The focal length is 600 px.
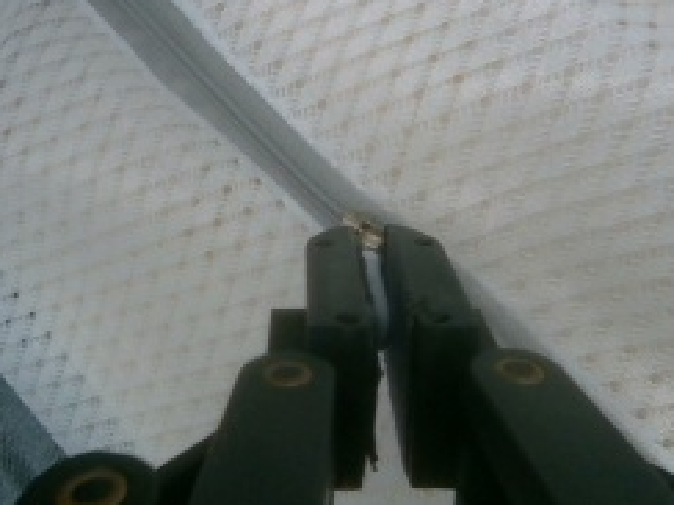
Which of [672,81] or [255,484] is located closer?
[255,484]

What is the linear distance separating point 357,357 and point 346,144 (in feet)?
0.252

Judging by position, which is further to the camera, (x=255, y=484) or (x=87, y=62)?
(x=87, y=62)

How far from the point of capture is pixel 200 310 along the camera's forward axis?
5.91 inches

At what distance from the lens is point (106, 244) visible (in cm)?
15.3

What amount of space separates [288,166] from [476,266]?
0.050 m

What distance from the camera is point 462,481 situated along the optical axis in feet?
0.249

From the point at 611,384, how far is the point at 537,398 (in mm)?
75

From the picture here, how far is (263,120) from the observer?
0.146 m

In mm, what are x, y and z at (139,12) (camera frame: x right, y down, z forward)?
(-51, -62, 152)

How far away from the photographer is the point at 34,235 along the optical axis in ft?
0.514

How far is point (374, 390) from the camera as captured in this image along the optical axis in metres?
0.078

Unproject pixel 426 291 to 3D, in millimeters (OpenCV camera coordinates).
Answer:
(12, 5, 82)

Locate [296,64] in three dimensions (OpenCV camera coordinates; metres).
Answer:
(-0.010, -0.046, 0.144)

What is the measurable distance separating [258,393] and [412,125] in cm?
9.0

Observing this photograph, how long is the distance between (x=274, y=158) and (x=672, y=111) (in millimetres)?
88

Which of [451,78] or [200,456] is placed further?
[451,78]

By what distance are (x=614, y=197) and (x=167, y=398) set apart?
116 millimetres

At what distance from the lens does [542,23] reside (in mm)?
132

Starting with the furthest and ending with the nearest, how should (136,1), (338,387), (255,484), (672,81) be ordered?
(136,1)
(672,81)
(338,387)
(255,484)

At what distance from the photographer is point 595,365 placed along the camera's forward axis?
131 mm

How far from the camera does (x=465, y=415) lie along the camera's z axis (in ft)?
0.234

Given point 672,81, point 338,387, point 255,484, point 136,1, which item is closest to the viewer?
point 255,484
